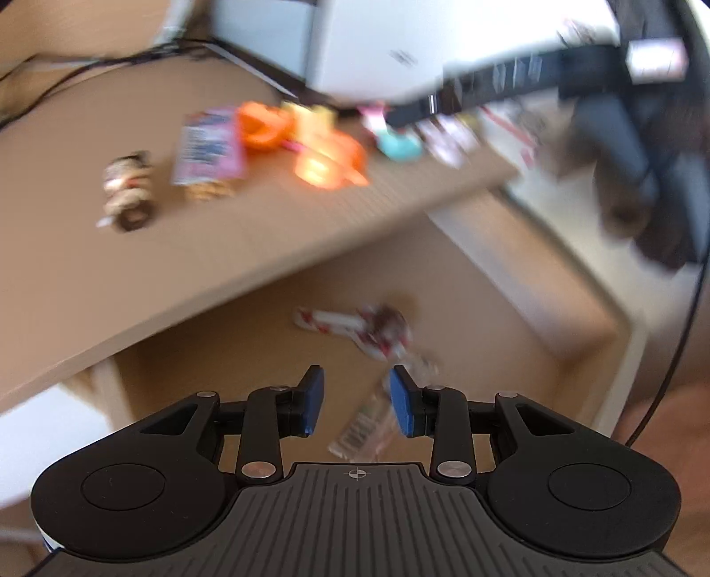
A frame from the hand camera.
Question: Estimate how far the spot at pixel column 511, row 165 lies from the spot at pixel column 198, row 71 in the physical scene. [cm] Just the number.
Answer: 41.9

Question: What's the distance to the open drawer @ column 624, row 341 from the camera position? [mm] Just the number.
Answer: 261

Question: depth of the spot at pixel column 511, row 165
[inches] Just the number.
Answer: 12.4

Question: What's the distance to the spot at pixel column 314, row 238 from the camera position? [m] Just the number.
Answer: 0.198

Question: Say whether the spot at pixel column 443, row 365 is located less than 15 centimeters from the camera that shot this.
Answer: no

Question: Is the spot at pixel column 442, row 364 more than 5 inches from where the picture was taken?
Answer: yes

